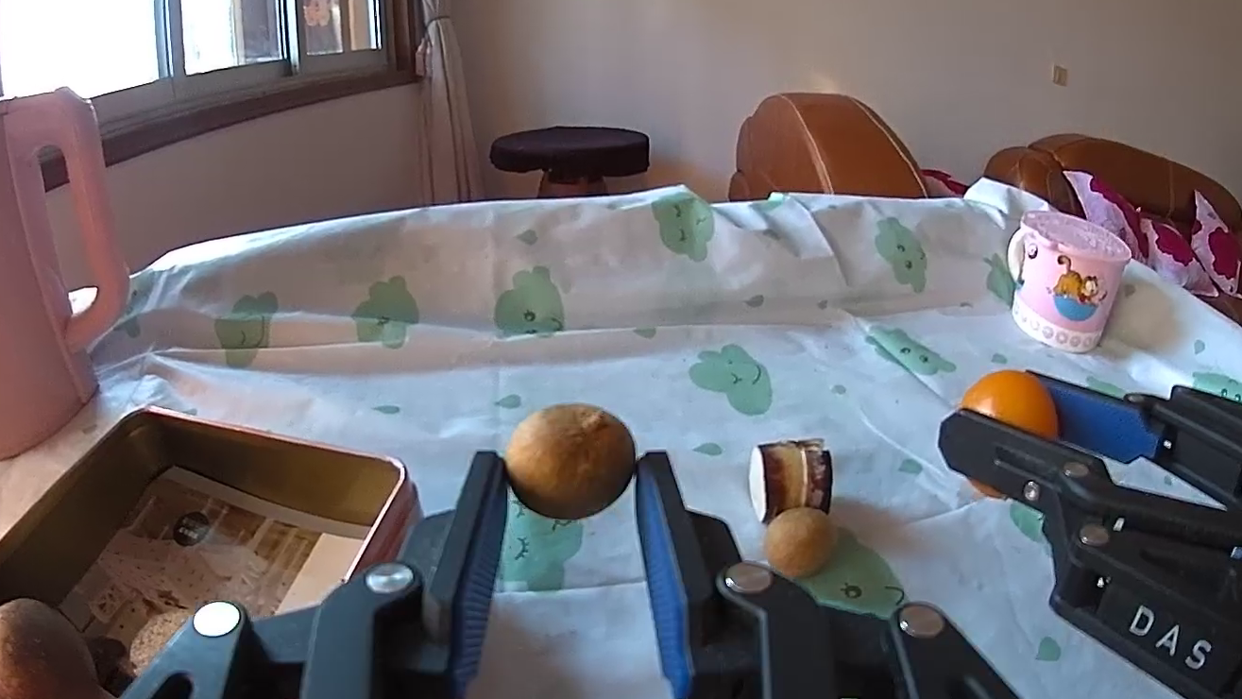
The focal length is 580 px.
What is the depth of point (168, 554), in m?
0.18
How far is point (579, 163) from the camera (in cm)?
195.8
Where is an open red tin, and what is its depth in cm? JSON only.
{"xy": [375, 482], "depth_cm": 19.0}
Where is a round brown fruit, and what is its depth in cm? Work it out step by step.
Location: (570, 460)
Endpoints: (504, 462), (635, 462)
Apparent size = 635 − 504 = 131 px
Physical size ≈ 2.6 cm
Distance from the camera = focal length × physical size ÷ apparent size = 580 × 2.6 ÷ 131 = 11.5 cm
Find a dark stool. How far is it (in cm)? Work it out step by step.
Location: (570, 151)
Endpoints: (491, 164), (650, 158)
Apparent size = √((650 − 491)² + (164 − 158)²) = 159 px
Physical size ≈ 57.2 cm
Distance from the camera = focal length × physical size ÷ apparent size = 580 × 57.2 ÷ 159 = 208.7 cm
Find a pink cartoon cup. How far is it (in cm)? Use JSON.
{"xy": [1066, 279], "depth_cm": 29.7}
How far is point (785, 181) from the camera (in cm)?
146.4
